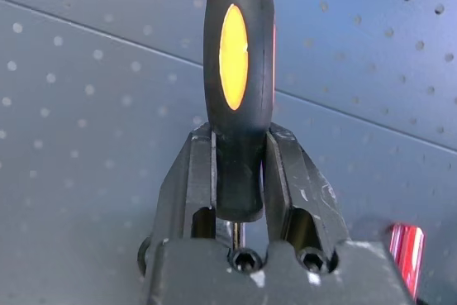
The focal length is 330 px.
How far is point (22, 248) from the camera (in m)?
0.247
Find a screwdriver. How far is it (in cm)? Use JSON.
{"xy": [237, 83], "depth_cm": 10.6}
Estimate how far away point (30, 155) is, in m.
0.221
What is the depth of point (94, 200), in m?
0.237
